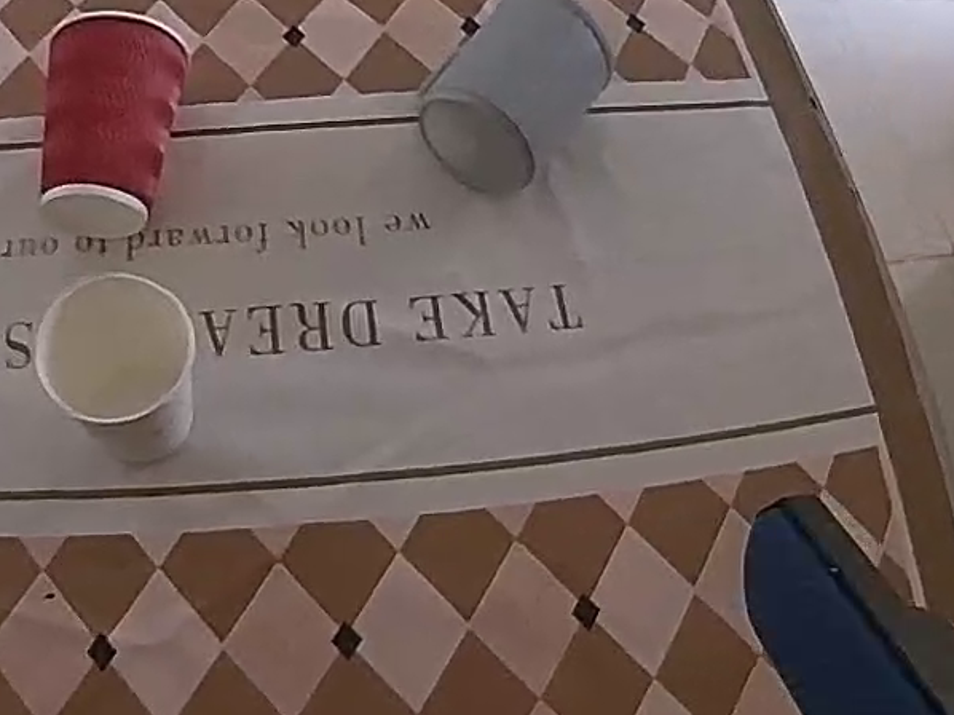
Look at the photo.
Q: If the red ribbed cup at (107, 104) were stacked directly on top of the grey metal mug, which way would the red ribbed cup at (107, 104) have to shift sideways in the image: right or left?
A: right
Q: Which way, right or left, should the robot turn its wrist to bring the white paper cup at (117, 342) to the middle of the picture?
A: left
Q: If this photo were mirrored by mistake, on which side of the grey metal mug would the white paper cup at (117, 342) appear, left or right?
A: right
